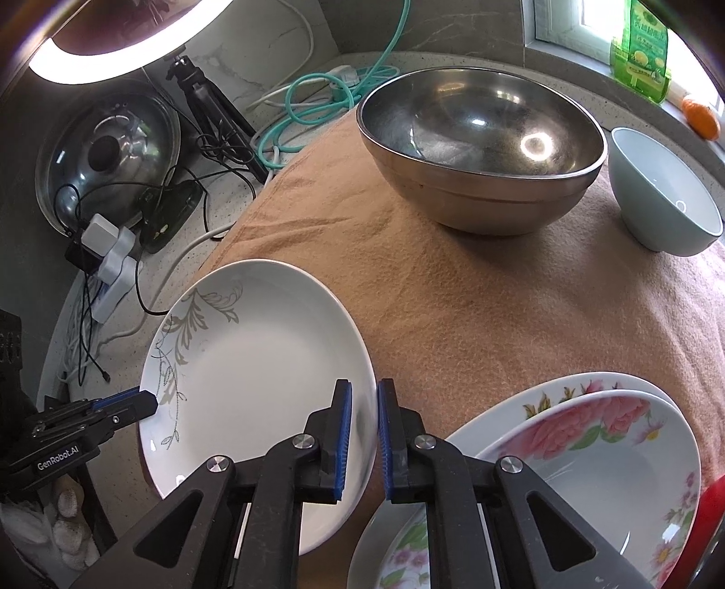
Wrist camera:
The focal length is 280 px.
Q1. Check which of point (x=307, y=266) and point (x=533, y=244) is farther from the camera.
A1. point (x=307, y=266)

Q2. Find the real distance, not the image one, between point (x=492, y=177) and point (x=307, y=119). (in mm)
A2. 336

Q3. What's the depth of point (x=492, y=177) in this frame in mm?
A3. 89

Q4. From this vantage point, how far off is point (x=398, y=457) in mm?
A4. 75

